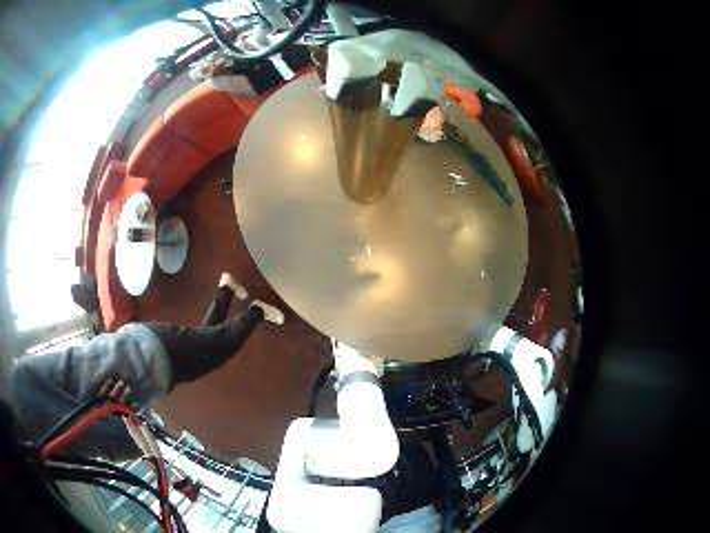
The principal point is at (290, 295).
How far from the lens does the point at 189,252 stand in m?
1.434

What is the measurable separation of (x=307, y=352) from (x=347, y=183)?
122.4 centimetres

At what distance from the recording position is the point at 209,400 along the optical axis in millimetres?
1744

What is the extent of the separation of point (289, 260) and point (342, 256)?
0.375 feet

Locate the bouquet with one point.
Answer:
[467, 152]

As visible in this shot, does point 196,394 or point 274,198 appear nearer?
point 274,198

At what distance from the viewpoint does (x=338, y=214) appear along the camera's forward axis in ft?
1.025

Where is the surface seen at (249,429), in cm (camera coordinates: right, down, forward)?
(-47.1, 163.6, 165.1)

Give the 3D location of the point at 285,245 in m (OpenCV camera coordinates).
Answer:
(-0.007, -0.112, 0.357)

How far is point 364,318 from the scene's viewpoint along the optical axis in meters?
0.335

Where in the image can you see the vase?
[367,138]

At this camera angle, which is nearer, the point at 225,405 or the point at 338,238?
the point at 338,238

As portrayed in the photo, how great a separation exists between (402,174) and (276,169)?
282mm

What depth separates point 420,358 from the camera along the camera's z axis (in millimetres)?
310

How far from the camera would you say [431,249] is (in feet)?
0.875

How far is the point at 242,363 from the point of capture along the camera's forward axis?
4.808ft

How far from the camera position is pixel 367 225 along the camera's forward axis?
0.300 m

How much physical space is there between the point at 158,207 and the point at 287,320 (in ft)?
5.531

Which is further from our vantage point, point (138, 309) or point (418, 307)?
point (138, 309)
